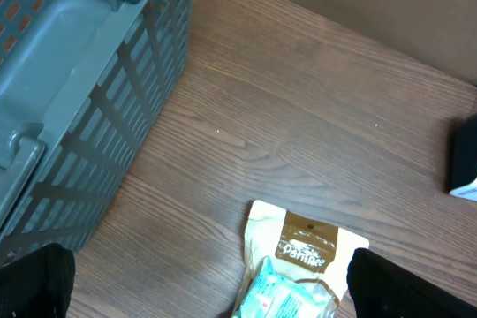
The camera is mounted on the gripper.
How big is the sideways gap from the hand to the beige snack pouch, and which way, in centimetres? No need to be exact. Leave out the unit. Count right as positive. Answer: 12
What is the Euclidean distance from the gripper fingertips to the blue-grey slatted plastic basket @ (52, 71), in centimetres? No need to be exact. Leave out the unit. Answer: 44
